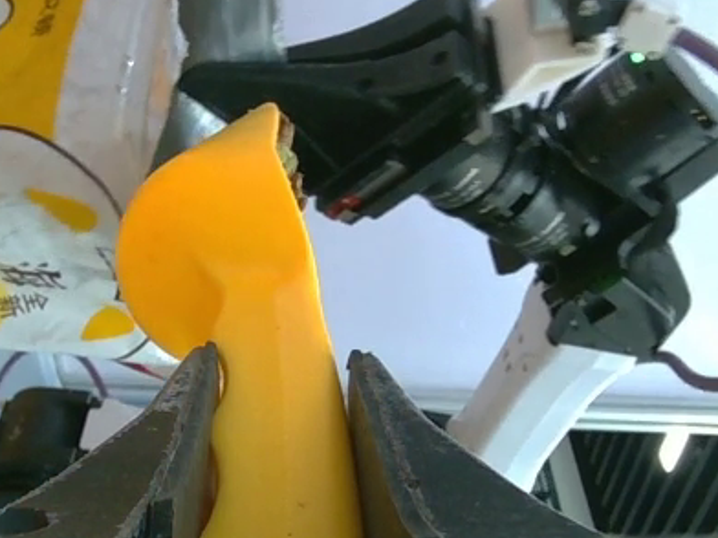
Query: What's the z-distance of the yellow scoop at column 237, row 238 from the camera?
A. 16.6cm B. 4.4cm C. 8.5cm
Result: A
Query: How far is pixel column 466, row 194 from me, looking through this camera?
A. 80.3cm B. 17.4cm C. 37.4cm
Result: C
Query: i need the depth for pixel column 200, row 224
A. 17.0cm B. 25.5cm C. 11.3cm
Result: A
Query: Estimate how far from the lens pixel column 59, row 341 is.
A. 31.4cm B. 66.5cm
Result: A
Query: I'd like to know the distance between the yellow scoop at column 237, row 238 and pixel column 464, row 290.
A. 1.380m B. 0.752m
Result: B
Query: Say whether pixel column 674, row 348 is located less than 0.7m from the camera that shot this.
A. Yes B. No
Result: B
